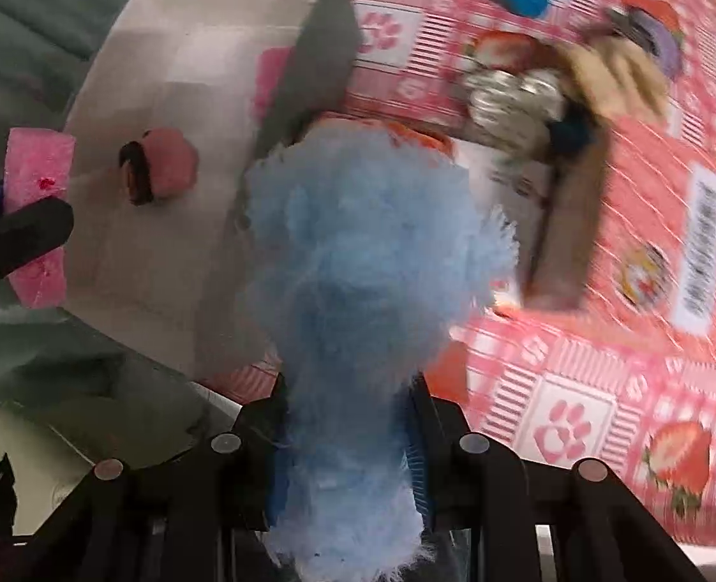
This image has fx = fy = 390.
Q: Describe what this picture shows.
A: A black gripper holds a fluffy light-blue item above a pink strawberry-and-paw-print cloth, with a pale open container on the left and assorted small things near the top right.
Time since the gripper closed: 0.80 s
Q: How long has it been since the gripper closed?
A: It has been 0.80 s since the gripper closed.
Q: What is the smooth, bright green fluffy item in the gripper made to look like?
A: The fluffy item in the gripper is light blue and fuzzy, not smooth and bright green.
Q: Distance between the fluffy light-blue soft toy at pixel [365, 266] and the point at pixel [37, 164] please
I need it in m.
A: Somewhere around 0.123 metres.
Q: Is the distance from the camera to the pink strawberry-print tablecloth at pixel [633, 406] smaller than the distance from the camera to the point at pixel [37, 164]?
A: No
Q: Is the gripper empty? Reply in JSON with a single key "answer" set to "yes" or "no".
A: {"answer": "no"}
